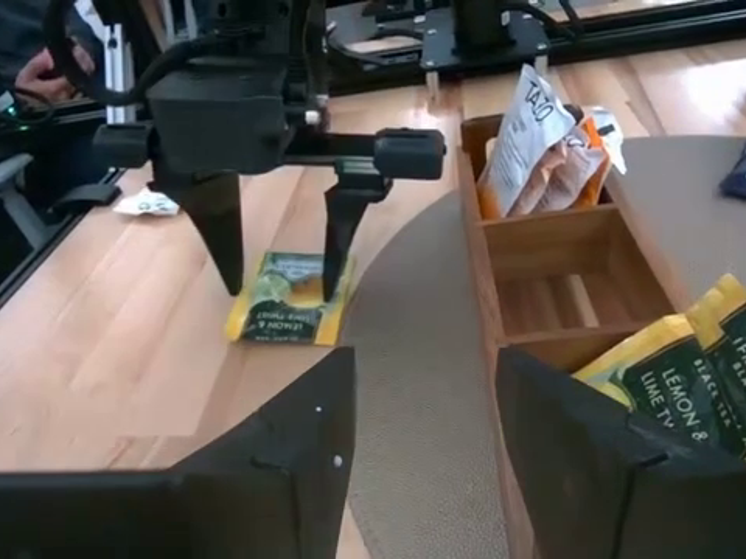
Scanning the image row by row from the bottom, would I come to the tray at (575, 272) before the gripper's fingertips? no
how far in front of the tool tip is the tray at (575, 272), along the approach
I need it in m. 0.155
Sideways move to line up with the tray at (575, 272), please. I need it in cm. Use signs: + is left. -9.0
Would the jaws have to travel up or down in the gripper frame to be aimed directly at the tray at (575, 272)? down
